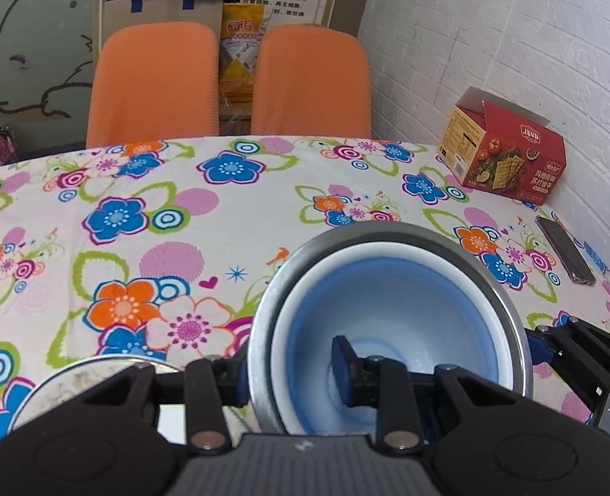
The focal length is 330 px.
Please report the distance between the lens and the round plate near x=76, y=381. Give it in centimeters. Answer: 16.6 cm
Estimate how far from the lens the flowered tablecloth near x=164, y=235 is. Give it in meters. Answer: 0.324 m
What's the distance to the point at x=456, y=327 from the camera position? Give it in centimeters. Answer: 14.9 cm
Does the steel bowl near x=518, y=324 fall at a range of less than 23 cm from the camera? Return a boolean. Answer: true
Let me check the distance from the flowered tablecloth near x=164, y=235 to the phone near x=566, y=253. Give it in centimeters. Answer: 61.1 cm
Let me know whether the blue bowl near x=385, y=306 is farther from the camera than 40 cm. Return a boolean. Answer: false
